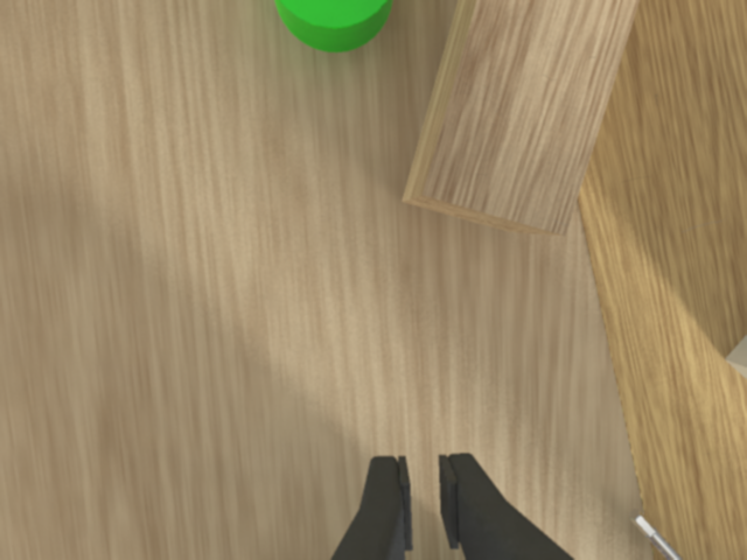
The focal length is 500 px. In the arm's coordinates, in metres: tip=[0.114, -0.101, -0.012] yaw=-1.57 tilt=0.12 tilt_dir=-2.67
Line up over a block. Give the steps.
Block: pixel (518, 110)
Spot straight below the gripper: (392, 382)
Error right in the picture ≈ 0.033 m
Error up in the picture ≈ 0.094 m
Picture right, in the arm's axes = (cos(yaw), sin(yaw)) = (cos(-1.57), sin(-1.57)) = (0.001, -1.000)
Picture up, in the arm's axes = (-sin(yaw), cos(yaw)) = (1.000, 0.001)
Move = error right × picture right + error up × picture up = 0.033 × (0.001, -1.000) + 0.094 × (1.000, 0.001) = (0.094, -0.033) m
New position = tip + move = (0.114, -0.101) + (0.094, -0.033) = (0.208, -0.134) m
Distance to move = √(0.094² + (-0.033)²) = 0.100 m
Already lined up (within 0.02 m)? 0.100 ≥ 0.02, so no
